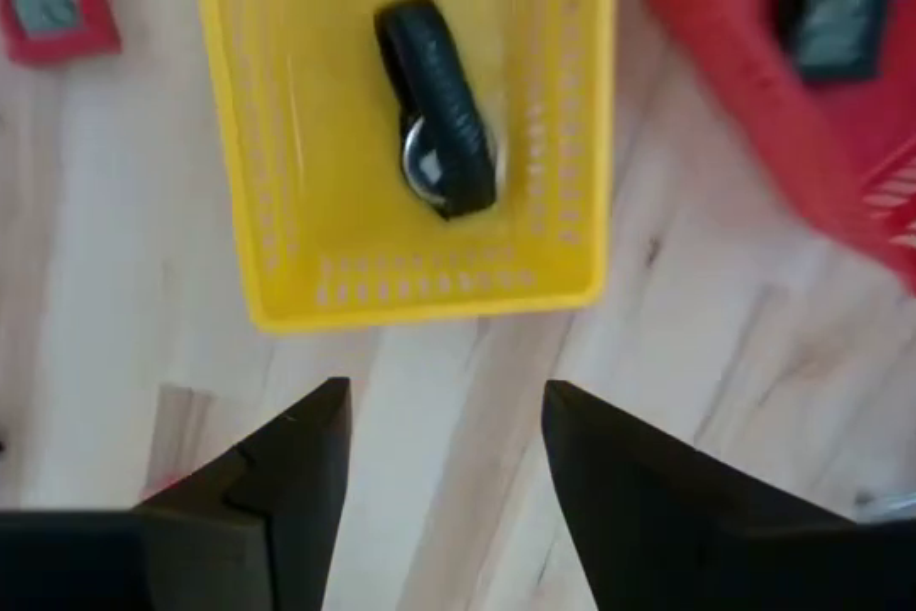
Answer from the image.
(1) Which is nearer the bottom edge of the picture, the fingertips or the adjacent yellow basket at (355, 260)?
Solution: the fingertips
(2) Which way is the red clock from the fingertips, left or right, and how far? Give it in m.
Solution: left 0.125
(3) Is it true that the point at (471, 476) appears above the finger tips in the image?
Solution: no
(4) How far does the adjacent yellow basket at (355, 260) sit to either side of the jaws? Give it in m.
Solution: left 0.026
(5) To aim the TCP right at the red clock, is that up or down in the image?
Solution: up
